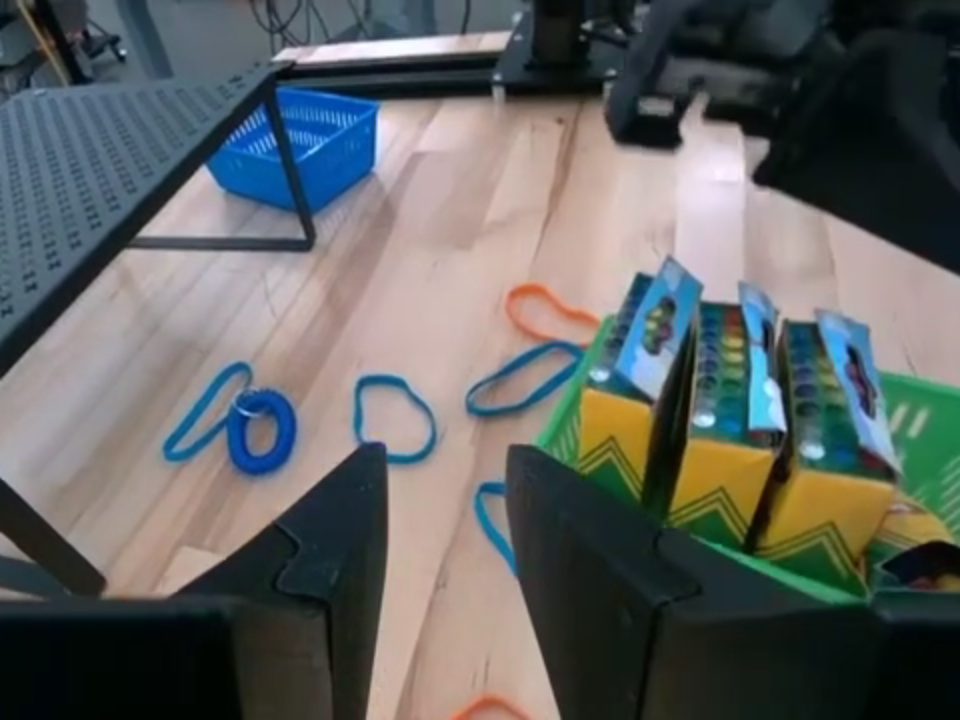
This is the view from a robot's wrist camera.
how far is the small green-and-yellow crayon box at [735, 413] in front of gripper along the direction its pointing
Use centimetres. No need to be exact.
10 centimetres
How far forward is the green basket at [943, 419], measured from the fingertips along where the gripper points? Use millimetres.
147 millimetres
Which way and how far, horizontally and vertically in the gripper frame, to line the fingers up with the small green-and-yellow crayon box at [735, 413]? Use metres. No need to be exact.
right by 0.10 metres; down by 0.03 metres
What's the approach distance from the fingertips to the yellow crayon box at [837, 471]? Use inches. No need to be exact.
3 inches
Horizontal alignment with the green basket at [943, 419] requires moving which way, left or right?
right
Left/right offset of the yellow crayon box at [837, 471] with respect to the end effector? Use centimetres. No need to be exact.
right by 13 centimetres
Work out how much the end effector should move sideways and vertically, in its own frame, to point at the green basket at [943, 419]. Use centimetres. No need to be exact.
right by 22 centimetres; down by 6 centimetres
